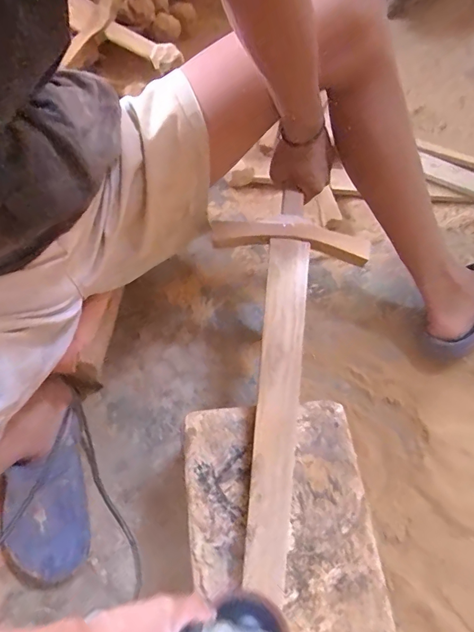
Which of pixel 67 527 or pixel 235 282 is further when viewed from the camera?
pixel 235 282

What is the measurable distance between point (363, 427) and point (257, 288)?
0.316 metres

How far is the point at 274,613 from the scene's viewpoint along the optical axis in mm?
417

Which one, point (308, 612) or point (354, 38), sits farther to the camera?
point (354, 38)

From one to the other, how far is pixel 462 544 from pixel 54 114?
0.772m

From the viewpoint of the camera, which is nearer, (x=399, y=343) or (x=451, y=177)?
(x=399, y=343)

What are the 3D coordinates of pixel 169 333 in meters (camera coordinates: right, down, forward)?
(-0.126, 0.033, 0.771)

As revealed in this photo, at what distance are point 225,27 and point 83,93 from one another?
73.6 centimetres

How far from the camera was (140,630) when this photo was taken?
1.051 ft

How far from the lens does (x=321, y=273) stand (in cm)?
85.3

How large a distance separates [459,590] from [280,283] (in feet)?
1.701

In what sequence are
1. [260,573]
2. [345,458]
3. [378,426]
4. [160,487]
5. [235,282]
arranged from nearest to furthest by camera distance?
[260,573] → [345,458] → [160,487] → [378,426] → [235,282]

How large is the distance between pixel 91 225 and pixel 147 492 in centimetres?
41.9

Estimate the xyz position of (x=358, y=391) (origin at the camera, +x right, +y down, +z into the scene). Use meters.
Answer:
(0.213, 0.132, 0.717)

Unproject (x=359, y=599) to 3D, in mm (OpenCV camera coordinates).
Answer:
(135, 311, 450)

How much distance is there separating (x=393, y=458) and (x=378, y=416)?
2.83 inches

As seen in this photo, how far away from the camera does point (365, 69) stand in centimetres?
55.9

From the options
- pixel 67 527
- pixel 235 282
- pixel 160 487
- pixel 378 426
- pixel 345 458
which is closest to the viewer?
pixel 345 458

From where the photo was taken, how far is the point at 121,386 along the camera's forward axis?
2.397ft

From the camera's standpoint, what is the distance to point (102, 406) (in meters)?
0.709

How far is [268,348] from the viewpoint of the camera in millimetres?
532

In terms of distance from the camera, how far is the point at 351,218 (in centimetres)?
89.8

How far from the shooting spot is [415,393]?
740mm
